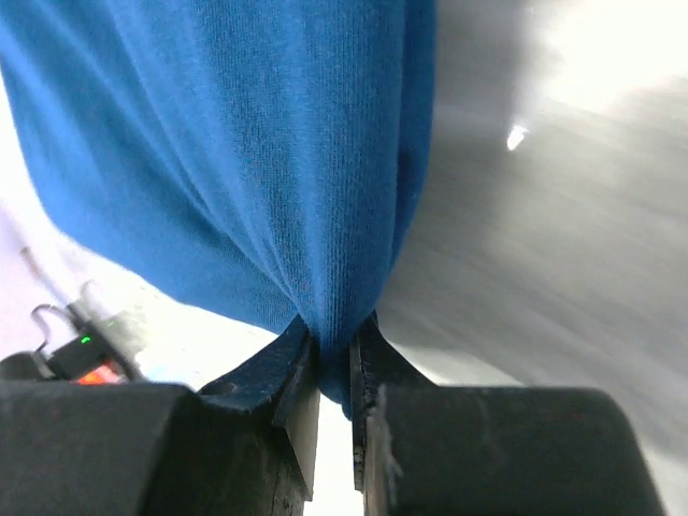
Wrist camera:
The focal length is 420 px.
The remaining forward travel before the fingers are even with the blue cloth at (228, 145) is 1.9 cm.
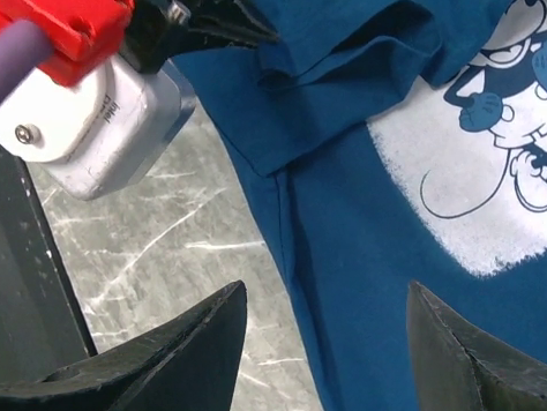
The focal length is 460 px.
The remaining forward travel before the fingers are even with the t-shirt at (514, 171) is 10.2 cm.
